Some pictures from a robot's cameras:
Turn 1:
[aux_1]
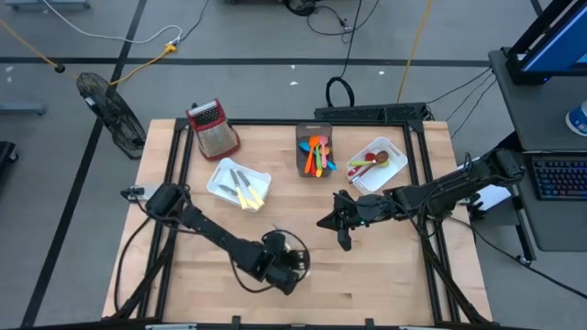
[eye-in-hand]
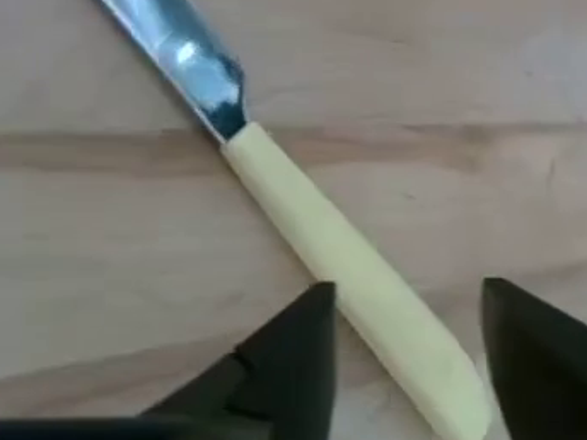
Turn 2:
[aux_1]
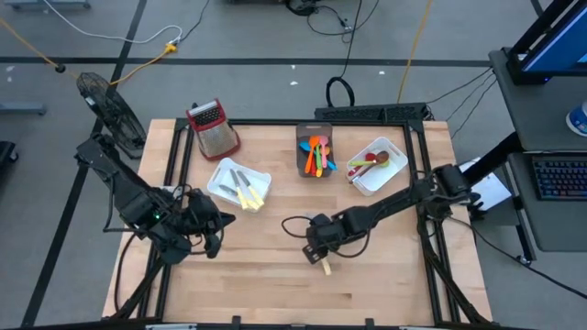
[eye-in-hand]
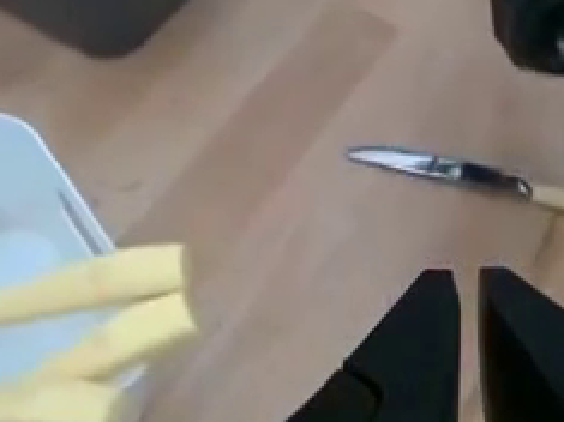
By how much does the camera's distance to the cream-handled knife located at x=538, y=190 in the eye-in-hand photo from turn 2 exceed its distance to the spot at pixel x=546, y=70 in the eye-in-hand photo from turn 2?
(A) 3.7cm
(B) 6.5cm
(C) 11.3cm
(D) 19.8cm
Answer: C
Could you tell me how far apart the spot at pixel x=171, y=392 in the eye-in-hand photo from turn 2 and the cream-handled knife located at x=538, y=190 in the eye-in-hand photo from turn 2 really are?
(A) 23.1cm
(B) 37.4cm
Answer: A
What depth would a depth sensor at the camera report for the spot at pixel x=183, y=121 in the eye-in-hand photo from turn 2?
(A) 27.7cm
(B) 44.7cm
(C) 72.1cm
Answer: B
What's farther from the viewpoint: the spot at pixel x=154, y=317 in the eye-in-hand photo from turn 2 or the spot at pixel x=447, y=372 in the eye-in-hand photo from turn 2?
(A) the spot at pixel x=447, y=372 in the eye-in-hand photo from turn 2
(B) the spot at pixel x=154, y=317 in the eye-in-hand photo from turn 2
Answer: B
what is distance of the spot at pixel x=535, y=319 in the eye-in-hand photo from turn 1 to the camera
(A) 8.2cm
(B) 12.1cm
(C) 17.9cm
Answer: A
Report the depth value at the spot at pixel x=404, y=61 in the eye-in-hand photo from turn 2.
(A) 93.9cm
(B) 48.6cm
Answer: B
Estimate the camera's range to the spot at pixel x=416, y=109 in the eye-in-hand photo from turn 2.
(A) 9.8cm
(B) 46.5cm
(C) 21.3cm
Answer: B
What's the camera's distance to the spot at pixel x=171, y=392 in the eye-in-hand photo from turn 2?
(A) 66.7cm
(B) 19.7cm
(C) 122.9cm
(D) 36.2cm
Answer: D
